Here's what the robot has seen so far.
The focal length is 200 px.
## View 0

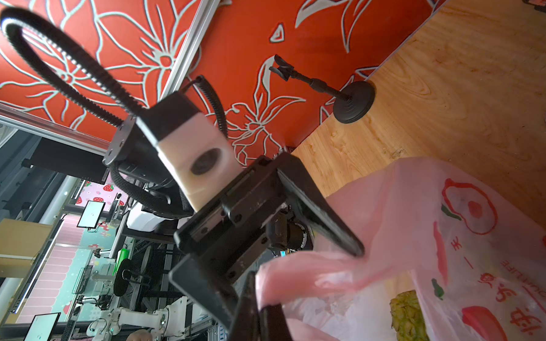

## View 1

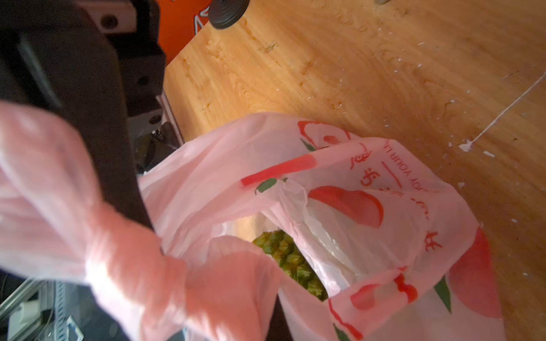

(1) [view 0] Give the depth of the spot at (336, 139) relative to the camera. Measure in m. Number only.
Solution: 0.600
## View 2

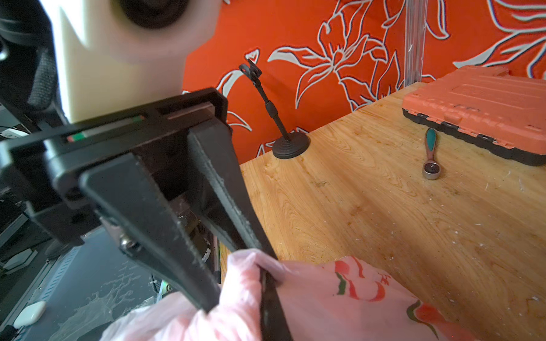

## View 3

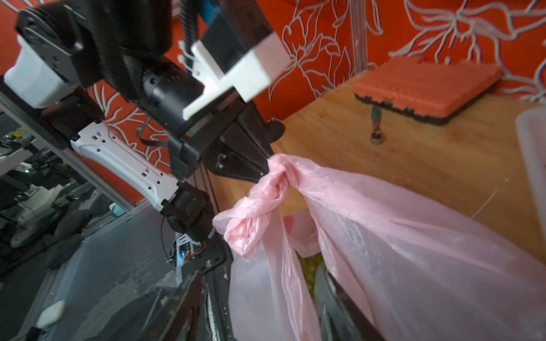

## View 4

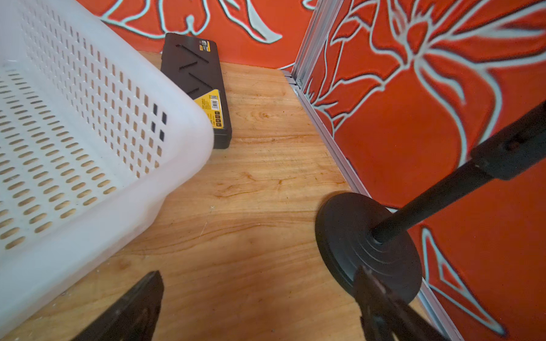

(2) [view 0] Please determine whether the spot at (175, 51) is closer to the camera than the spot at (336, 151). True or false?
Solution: true
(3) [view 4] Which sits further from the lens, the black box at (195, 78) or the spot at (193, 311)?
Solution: black box at (195, 78)
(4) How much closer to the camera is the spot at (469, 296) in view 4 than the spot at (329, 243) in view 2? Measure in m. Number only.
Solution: 0.134
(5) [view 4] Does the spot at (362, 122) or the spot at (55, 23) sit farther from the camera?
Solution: spot at (362, 122)
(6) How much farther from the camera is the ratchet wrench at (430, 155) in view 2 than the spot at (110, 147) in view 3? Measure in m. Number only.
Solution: 0.093
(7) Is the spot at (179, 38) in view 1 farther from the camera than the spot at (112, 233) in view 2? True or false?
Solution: true
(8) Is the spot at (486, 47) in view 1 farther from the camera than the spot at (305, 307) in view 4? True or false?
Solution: true
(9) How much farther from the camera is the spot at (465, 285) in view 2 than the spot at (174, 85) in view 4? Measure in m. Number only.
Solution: 0.143
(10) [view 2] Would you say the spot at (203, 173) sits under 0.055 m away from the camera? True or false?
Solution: false
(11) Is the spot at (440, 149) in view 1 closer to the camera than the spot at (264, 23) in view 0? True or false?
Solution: true
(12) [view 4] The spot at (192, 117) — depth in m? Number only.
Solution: 0.133
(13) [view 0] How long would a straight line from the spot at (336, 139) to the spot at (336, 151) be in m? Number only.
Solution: 0.036
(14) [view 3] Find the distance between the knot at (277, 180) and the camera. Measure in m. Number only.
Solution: 0.157
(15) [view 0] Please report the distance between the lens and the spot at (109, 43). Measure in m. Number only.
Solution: 0.438
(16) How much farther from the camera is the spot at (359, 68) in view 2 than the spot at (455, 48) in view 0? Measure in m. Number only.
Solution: 0.240
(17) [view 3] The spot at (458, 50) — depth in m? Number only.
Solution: 0.560
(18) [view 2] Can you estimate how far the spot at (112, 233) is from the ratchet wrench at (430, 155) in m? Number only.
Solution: 0.527
